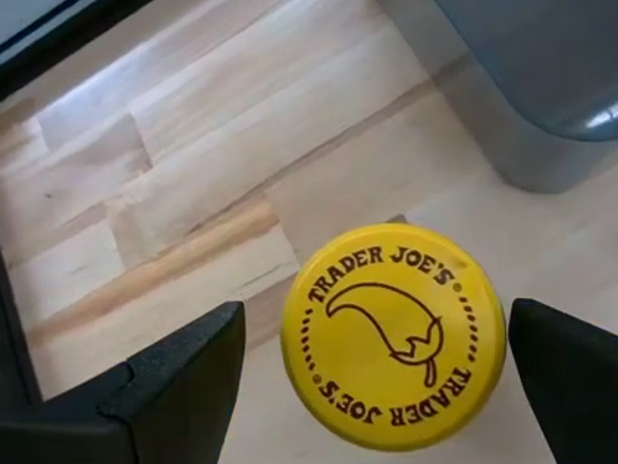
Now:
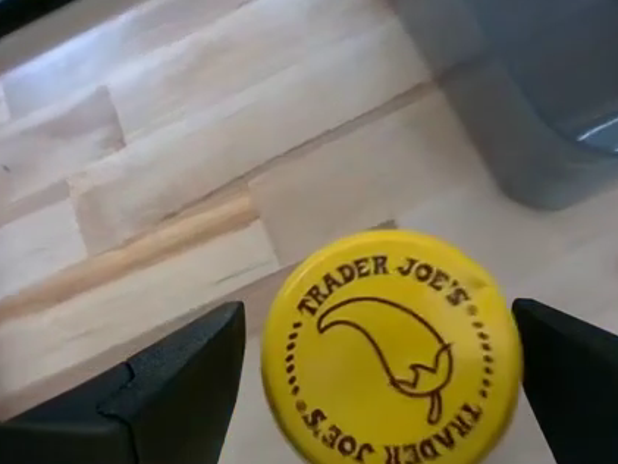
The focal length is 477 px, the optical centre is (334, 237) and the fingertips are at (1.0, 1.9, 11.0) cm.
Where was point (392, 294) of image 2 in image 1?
[388, 279]
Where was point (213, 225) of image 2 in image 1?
[236, 233]
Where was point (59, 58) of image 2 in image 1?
[86, 91]
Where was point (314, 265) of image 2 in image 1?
[320, 259]
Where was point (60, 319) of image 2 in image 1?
[106, 329]
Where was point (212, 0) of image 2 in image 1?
[219, 24]
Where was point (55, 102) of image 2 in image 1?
[86, 131]
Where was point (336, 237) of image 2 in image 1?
[340, 233]
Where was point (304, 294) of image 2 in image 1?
[313, 284]
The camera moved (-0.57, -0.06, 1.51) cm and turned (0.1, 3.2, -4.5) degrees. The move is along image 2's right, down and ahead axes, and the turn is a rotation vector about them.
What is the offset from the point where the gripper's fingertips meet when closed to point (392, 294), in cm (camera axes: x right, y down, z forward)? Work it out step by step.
Match in image 1: (388, 279)
Lens distortion: small
Without the rotation = (388, 279) rotated by (-0.1, -3.2, 4.5) degrees = (358, 283)
Shift in x = 358 - 392 = -34 px
Pixels from centre = 358 - 334 = 24 px
Depth = (focal length * move right - pixels from centre * move ahead) / shift = (477 * (-0.57) - 24 * 1.51) / (-34) = (-271.89 - 36.24) / (-34) = -308.13 / (-34) = 9.1 cm
Right of the camera = (x - centre x) * depth / focal length = (392 - 334) * 9.1 / 477 = 1.1 cm
Down from the camera = (y - centre y) * depth / focal length = (294 - 237) * 9.1 / 477 = 1.1 cm
From the fingertips = (right, down, depth) - fingertips = (1.1, 1.1, 9.1) - (1.0, 1.9, 11.0) = (0.1, -0.8, -1.9) cm
Would the fingertips close on that exact spot? maybe
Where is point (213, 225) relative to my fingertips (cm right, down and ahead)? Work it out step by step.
Match in image 1: (236, 233)
Lens distortion: small
Without the rotation = (236, 233) rotated by (-0.1, -3.2, 4.5) degrees = (209, 225)
Shift in x = 209 - 213 = -4 px, too small to triangulate
Estimated depth ~ 21.6 cm
Right of the camera = (x - centre x) * depth / focal length = (213 - 334) * 21.6 / 477 = -5.5 cm
Down from the camera = (y - centre y) * depth / focal length = (225 - 237) * 21.6 / 477 = -0.5 cm
From the fingertips = (right, down, depth) - fingertips = (-5.5, -0.5, 21.6) - (1.0, 1.9, 11.0) = (-6.5, -2.4, 10.6) cm
Would the fingertips close on that exact spot? no
